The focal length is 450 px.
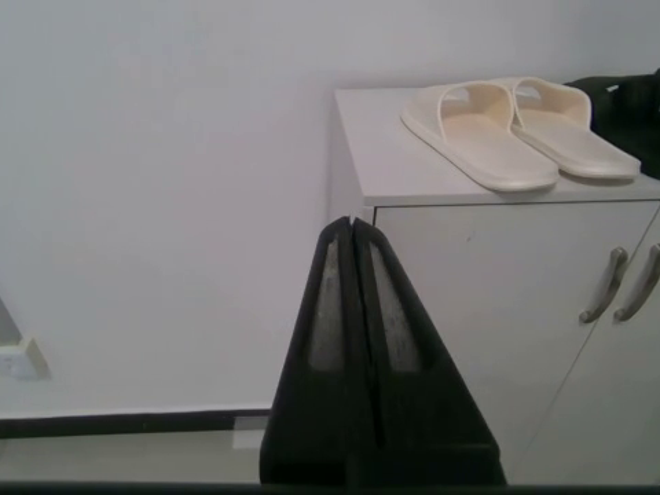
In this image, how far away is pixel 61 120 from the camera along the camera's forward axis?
50.0cm

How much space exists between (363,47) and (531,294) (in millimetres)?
318

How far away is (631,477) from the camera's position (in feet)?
2.016

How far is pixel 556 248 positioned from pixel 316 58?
12.62 inches

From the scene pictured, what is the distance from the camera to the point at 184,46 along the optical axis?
474mm

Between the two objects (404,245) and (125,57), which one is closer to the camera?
(404,245)

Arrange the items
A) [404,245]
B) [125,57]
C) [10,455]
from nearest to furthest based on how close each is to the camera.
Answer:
[404,245], [125,57], [10,455]

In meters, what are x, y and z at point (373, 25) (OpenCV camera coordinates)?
(0.047, -0.242, 0.488)

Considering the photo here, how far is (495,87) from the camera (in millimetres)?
380

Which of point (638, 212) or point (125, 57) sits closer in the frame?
point (638, 212)

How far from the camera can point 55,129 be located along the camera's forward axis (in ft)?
1.661

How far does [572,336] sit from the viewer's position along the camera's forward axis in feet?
1.399

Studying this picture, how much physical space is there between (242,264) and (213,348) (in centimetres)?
18.7

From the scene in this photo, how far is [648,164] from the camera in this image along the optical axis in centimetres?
35.2

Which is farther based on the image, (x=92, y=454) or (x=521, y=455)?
(x=92, y=454)

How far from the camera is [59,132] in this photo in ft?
1.667

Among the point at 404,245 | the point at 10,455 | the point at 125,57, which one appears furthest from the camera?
the point at 10,455

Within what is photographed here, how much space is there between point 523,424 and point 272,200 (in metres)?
0.411

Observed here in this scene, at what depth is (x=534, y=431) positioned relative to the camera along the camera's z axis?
529 millimetres

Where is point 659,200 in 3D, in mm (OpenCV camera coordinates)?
(253, -36, 346)

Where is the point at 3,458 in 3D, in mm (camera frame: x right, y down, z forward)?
(-610, 394, 790)

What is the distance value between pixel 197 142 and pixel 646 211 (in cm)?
45.8

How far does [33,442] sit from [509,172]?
952 mm
